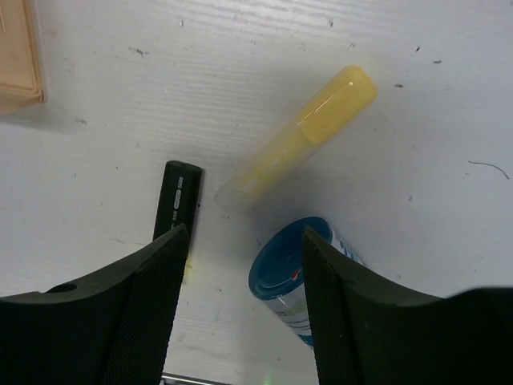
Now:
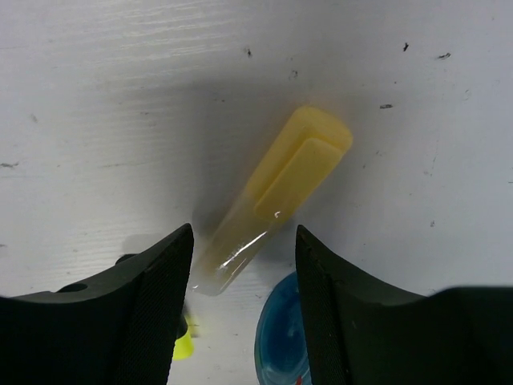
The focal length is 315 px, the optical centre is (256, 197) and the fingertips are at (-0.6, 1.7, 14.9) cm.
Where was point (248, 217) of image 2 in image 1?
[292, 131]
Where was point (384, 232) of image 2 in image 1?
[377, 195]
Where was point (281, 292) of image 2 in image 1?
[284, 234]
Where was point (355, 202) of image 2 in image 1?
[361, 159]
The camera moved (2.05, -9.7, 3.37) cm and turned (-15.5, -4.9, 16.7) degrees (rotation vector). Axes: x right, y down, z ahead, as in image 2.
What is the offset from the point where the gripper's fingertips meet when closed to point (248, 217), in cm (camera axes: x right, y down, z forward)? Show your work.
In image 1: (292, 131)
Lens distortion: small
Corrected for the turn = (292, 131) rotated by (15.5, 4.9, -16.7) degrees = (288, 21)
Disparity in y = 21 - 217 = -196 px
Pixels from centre = 21 - 197 = -176 px
Depth = (focal length * move down - pixels from centre * move ahead) / disparity = (315 * (-9.7) - (-176) * 3.37) / (-196) = (-3055.5 - (-593.12)) / (-196) = -2462.38 / (-196) = 12.6 cm
Right of the camera = (x - centre x) * depth / focal length = (248 - 256) * 12.6 / 315 = -0.3 cm
Down from the camera = (y - centre y) * depth / focal length = (217 - 197) * 12.6 / 315 = 0.8 cm
Offset = (right, down, depth) - fingertips = (-0.3, 0.8, 12.6) - (-0.6, 1.7, 14.9) = (0.3, -0.9, -2.3) cm
Would the fingertips close on that exact spot? no
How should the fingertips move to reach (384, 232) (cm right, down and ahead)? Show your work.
In image 1: (377, 195)
Lens distortion: small
Corrected for the turn = (377, 195) rotated by (15.5, 4.9, -16.7) degrees = (397, 64)
Disparity in y = 64 - 232 = -168 px
Pixels from centre = 64 - 197 = -133 px
Depth = (focal length * move down - pixels from centre * move ahead) / disparity = (315 * (-9.7) - (-133) * 3.37) / (-168) = (-3055.5 - (-448.21)) / (-168) = -2607.29 / (-168) = 15.5 cm
Right of the camera = (x - centre x) * depth / focal length = (384 - 256) * 15.5 / 315 = 6.3 cm
Down from the camera = (y - centre y) * depth / focal length = (232 - 197) * 15.5 / 315 = 1.7 cm
Offset = (right, down, depth) - fingertips = (6.3, 1.7, 15.5) - (-0.6, 1.7, 14.9) = (6.9, 0.0, 0.6) cm
Would the fingertips close on that exact spot? no
